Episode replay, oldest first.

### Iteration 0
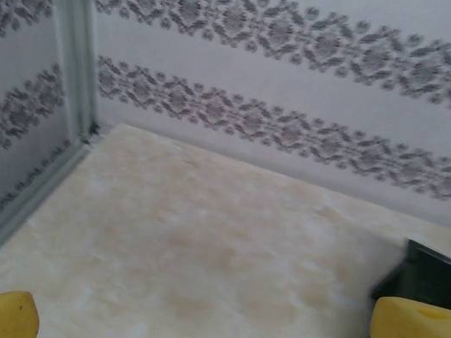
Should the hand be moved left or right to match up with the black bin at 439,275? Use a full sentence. In this image, the black bin at 439,275 sits on the gripper's right.

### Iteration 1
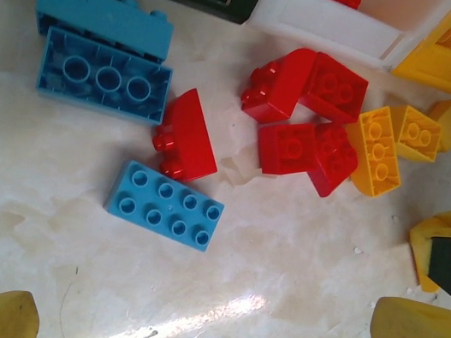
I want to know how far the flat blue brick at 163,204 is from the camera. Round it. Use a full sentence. The flat blue brick at 163,204 sits 19 cm from the camera.
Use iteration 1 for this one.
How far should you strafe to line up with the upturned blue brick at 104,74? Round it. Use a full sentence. The sideways correction needed to align the end effector with the upturned blue brick at 104,74 is 5 cm left.

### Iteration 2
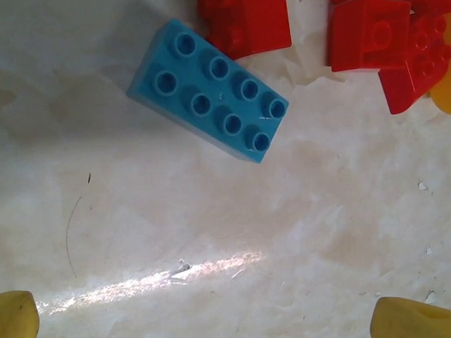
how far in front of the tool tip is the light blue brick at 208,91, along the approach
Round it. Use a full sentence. In the gripper's forward direction, the gap from the tips to the light blue brick at 208,91 measures 7 cm.
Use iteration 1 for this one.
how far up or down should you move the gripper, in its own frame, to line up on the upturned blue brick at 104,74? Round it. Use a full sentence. Aligning the fingers with the upturned blue brick at 104,74, as seen in the wrist camera, takes a vertical move of 5 cm up.
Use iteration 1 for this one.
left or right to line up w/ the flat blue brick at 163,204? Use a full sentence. To grasp the flat blue brick at 163,204, the jaws have to slide left.
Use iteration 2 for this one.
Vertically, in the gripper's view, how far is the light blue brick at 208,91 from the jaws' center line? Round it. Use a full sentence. The gripper's vertical error to the light blue brick at 208,91, expressed in its own frame, is 5 cm up.
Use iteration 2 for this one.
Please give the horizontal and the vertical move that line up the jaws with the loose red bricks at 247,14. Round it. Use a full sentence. The end effector points straight at the loose red bricks at 247,14 after shifting 2 cm right and 8 cm up.
